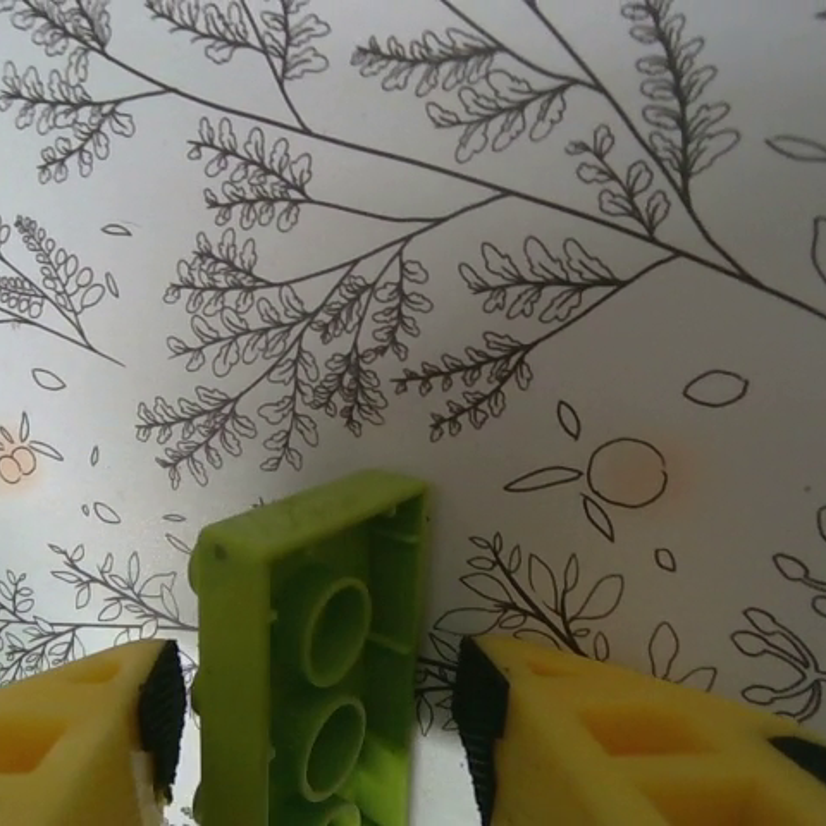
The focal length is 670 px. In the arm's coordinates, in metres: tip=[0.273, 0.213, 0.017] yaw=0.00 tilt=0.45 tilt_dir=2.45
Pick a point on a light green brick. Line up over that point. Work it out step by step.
Light green brick: pixel (312, 637)
Where the gripper would land: (325, 668)
Gap right in the picture ≈ 0.001 m
Gap up in the picture ≈ 0.009 m
Picture right, in the arm's axes = (cos(yaw), sin(yaw)) = (cos(0.00), sin(0.00)) = (1.000, 0.000)
Picture up, in the arm's axes = (-sin(yaw), cos(yaw)) = (0.000, 1.000)
Move = gap right × picture right + gap up × picture up = 0.001 × (1.000, 0.000) + 0.009 × (0.000, 1.000) = (0.001, 0.009) m
New position = tip + move = (0.273, 0.213) + (0.001, 0.009) = (0.274, 0.222) m
Length of the move = √(0.001² + 0.009²) = 0.009 m
Already lined up (within 0.02 m)? 0.009 < 0.02, so yes
